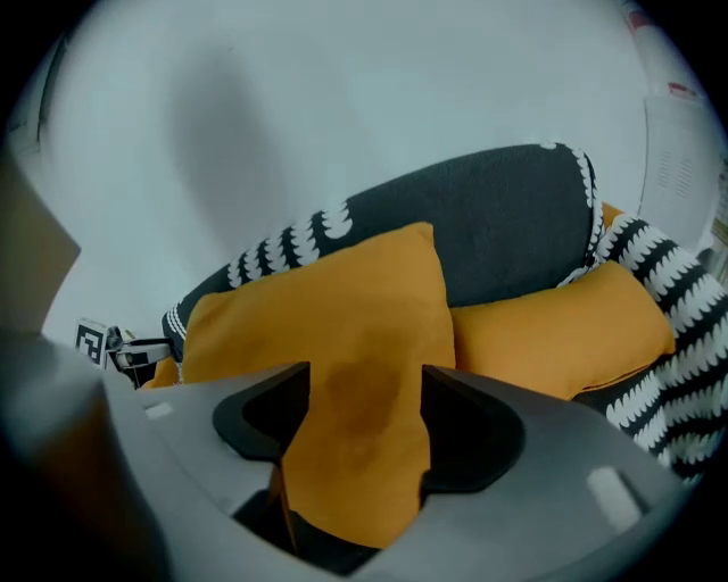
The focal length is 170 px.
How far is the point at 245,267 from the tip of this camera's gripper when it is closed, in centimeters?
33.2

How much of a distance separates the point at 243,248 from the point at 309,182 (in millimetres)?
213

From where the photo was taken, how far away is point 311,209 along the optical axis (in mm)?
286

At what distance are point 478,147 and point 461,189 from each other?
0.310 feet

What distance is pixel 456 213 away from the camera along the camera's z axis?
0.712 ft

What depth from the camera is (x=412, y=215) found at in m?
0.229

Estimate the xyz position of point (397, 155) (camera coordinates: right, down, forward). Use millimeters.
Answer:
(54, -204, 227)

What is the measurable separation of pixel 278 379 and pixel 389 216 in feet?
0.766

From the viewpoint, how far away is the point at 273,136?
20.8cm

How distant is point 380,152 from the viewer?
22.7 cm

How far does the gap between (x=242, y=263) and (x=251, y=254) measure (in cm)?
3.2

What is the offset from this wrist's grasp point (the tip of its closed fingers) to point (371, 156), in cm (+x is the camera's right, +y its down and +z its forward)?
(2.1, -25.6, 12.4)

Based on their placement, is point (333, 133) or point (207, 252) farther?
point (207, 252)

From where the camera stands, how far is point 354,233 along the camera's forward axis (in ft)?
0.807

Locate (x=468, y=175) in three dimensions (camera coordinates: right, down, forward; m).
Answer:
(0.160, -0.168, 0.211)

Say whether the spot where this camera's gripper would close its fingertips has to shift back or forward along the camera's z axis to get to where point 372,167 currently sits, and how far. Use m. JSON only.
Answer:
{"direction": "forward", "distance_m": 0.135}

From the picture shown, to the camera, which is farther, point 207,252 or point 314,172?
point 207,252

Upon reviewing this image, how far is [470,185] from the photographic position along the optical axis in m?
0.211

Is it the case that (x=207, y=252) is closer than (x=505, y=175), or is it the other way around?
(x=505, y=175)

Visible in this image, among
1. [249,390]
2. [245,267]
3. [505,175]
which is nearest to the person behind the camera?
[249,390]

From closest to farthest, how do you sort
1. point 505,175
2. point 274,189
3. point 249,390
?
point 249,390 → point 505,175 → point 274,189

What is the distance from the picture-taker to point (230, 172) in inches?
9.36

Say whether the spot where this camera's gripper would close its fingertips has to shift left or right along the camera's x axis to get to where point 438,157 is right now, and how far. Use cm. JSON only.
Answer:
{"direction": "right", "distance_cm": 12.7}

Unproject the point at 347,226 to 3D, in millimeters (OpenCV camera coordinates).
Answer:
(-23, -89, 249)

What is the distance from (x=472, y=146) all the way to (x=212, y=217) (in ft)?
1.701

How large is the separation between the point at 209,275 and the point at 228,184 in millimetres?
267

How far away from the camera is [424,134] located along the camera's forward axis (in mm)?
204
